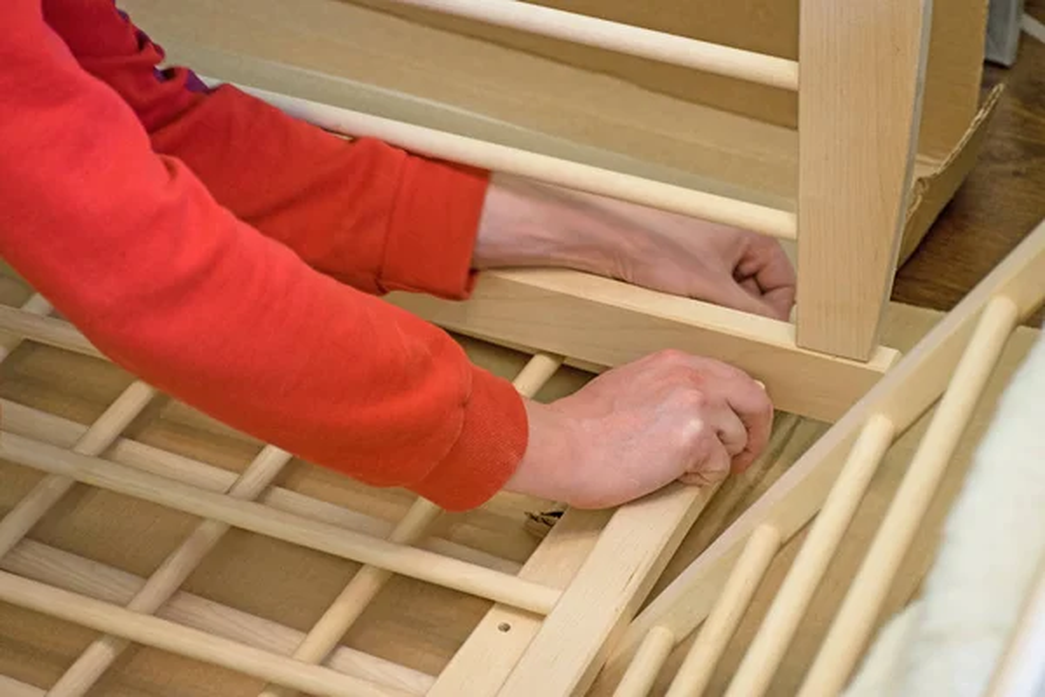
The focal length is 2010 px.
viewer distance to the wooden slat seen at 650,330 (centimetres)	107
viewer distance to the wooden dowel seen at 539,164 (centimetres)	102
grip width for the wooden slat seen at 650,330 (centimetres)	3
